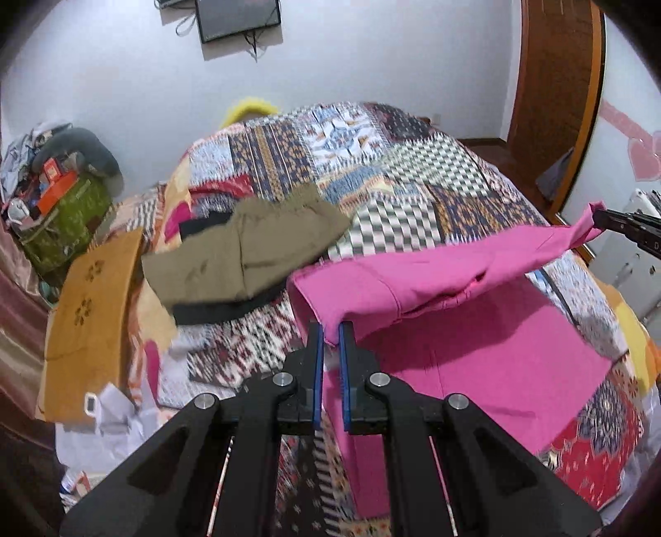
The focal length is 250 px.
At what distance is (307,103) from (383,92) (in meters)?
0.50

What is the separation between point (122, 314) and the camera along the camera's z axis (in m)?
0.37

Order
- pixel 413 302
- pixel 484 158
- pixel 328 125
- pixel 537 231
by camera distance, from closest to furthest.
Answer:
pixel 413 302 → pixel 537 231 → pixel 328 125 → pixel 484 158

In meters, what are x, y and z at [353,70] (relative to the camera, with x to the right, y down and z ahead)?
(0.128, -1.140, 1.159)

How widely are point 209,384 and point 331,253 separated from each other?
0.24 metres

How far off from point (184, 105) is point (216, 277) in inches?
48.72

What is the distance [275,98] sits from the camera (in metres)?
1.16

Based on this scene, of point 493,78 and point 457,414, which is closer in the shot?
point 457,414

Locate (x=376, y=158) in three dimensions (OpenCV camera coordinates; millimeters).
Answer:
(106, -255, 560)

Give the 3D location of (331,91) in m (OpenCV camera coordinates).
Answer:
(-0.005, -1.018, 1.230)

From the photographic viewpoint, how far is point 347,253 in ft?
1.01

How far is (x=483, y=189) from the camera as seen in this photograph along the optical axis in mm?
468

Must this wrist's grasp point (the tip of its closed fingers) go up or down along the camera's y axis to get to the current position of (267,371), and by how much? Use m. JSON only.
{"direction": "down", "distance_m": 0.084}

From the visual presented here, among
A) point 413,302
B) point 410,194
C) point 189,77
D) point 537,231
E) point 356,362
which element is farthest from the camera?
point 189,77

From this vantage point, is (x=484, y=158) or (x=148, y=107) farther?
(x=484, y=158)

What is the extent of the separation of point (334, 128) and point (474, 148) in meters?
1.78

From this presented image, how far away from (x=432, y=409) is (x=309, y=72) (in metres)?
1.54

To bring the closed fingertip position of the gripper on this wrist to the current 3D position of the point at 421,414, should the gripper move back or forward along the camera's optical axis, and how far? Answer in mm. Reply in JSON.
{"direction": "back", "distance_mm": 70}

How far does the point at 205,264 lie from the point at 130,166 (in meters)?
1.34

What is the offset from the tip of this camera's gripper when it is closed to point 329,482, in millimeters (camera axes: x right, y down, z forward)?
(-1, 129, 10)

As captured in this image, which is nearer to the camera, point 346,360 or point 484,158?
point 346,360

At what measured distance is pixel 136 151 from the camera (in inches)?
40.60

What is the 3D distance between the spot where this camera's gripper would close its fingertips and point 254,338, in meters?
0.23

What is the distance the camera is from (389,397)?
0.07 metres

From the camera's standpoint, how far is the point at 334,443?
0.531 ft

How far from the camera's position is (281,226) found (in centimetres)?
41.8

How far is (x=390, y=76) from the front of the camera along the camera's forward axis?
1236 mm
